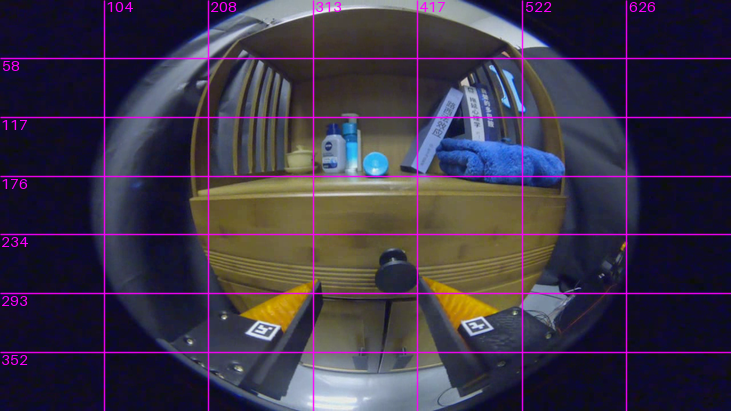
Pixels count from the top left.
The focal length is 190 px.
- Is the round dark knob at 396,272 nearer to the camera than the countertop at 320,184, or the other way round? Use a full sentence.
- From the camera's viewpoint, the closer of the countertop at 320,184 and the round dark knob at 396,272 is the round dark knob.
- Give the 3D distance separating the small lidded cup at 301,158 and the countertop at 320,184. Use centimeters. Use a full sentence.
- Measured point to point, the small lidded cup at 301,158 and the countertop at 320,184 are 28.5 centimetres apart.
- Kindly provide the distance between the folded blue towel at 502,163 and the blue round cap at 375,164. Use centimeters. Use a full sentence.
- In the real scene, the folded blue towel at 502,163 and the blue round cap at 375,164 are separated by 15.2 centimetres, point to point.
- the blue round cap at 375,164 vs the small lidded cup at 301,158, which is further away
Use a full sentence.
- In this photo, of the blue round cap at 375,164 and the small lidded cup at 301,158, the more distant one is the small lidded cup.
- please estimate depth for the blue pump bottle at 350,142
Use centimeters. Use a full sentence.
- The image puts the blue pump bottle at 350,142 at a depth of 42.5 centimetres.
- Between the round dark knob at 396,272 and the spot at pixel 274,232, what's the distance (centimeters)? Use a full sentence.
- Taking depth into account, the round dark knob at 396,272 and the spot at pixel 274,232 are 12.7 centimetres apart.
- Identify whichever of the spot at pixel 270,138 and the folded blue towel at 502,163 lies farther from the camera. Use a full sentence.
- Comparing the folded blue towel at 502,163 and the spot at pixel 270,138, the more distant object is the spot at pixel 270,138.
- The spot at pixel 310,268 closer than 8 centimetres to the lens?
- No.
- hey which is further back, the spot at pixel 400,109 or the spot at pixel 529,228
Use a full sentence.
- Of the pair the spot at pixel 400,109 and the spot at pixel 529,228, the one farther out is the spot at pixel 400,109.
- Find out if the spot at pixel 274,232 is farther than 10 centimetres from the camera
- Yes.
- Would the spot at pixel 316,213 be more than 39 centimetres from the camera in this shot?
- No.
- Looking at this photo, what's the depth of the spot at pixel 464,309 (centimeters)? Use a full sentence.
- The distance between the camera and the spot at pixel 464,309 comes out to 8.7 centimetres.
